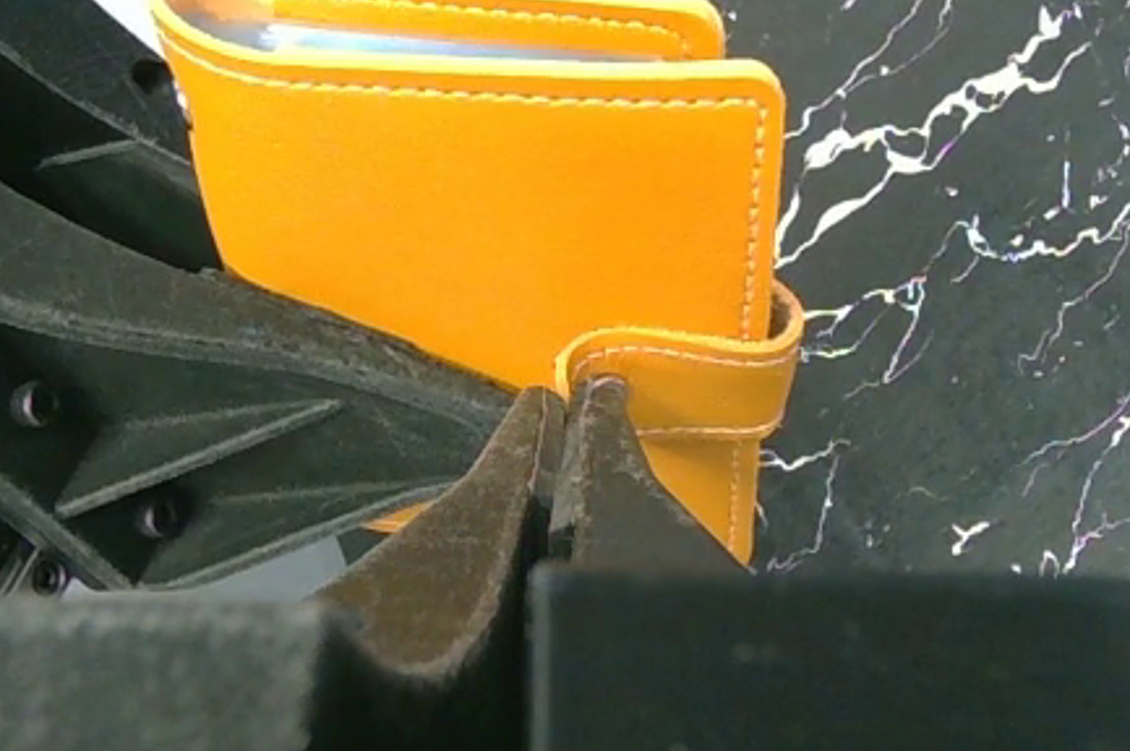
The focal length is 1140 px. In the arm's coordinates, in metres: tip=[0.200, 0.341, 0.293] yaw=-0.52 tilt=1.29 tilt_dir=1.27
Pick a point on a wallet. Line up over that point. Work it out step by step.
Wallet: at (489, 147)
Spot straight below the gripper: (1117, 561)
Gap right in the picture ≈ 0.008 m, after correcting for the viewing angle (in raw pixels, the point is left of the landing spot)
Gap up in the picture ≈ 0.026 m
Picture right, in the arm's axes = (cos(yaw), sin(yaw)) = (cos(-0.52), sin(-0.52)) = (0.868, -0.497)
Picture up, in the arm's axes = (-sin(yaw), cos(yaw)) = (0.497, 0.868)
Move = gap right * picture right + gap up * picture up = 0.008 * (0.868, -0.497) + 0.026 * (0.497, 0.868) = (0.020, 0.019) m
Target = tip + move = (0.200, 0.341) + (0.020, 0.019) = (0.220, 0.360) m
Length of the move = sqrt(0.020^2 + 0.019^2) = 0.028 m
Lined up before moving (within 0.02 m)? 0.028 >= 0.02, so no
